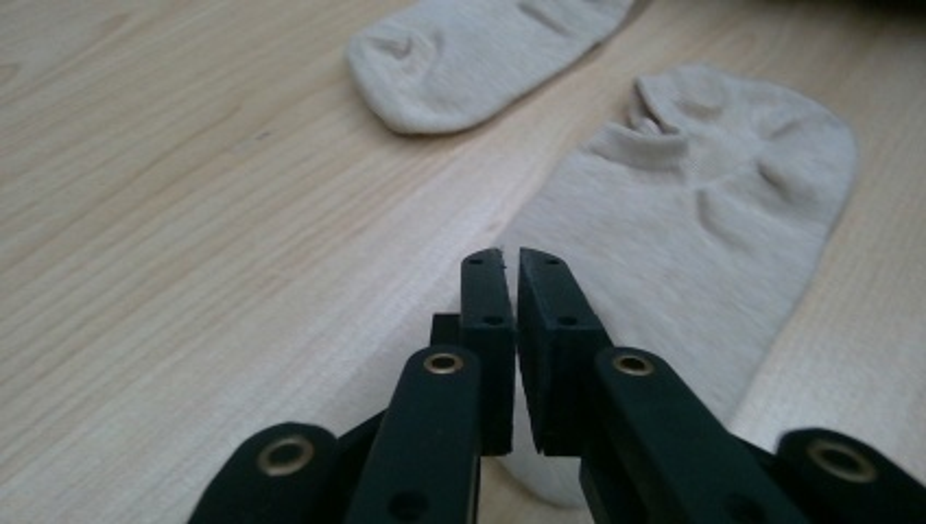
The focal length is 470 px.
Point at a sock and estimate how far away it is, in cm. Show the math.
Pixel: (682, 212)
Edge pixels: (597, 135), (805, 287)
Size in pixels = sqrt((805 - 597)**2 + (287 - 135)**2) = 258 px
Actual size ~ 8.3 cm
Distance from the camera = focal length * actual size / size in pixels = 470 * 8.3 / 258 = 15.1 cm
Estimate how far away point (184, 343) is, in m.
0.135
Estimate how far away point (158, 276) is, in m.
0.147
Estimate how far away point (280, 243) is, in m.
0.153
